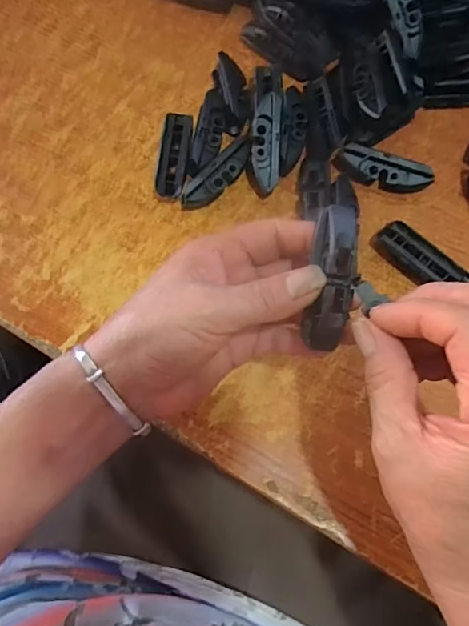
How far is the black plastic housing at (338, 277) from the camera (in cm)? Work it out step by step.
Edge pixels: (343, 205), (321, 351)
True span ≈ 7.4 cm
Span in the image = √((343 − 321)² + (351 − 205)²) = 148 px
Focal length ≈ 500 px
Distance = focal length × true span / span in the image = 500 × 7.4 / 148 = 25.0 cm
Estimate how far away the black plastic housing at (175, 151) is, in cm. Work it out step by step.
Edge pixels: (180, 114), (167, 199)
True span ≈ 6.6 cm
Span in the image = √((180 − 167)² + (199 − 114)²) = 86 px
Distance = focal length × true span / span in the image = 500 × 6.6 / 86 = 38.4 cm
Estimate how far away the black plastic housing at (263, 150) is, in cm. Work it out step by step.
Edge pixels: (266, 93), (264, 197)
True span ≈ 7.8 cm
Span in the image = √((266 − 264)² + (197 − 93)²) = 104 px
Distance = focal length × true span / span in the image = 500 × 7.8 / 104 = 37.5 cm
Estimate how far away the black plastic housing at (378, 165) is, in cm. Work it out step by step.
Edge pixels: (335, 156), (431, 184)
True span ≈ 7.5 cm
Span in the image = √((431 − 335)² + (184 − 156)²) = 100 px
Distance = focal length × true span / span in the image = 500 × 7.5 / 100 = 37.5 cm
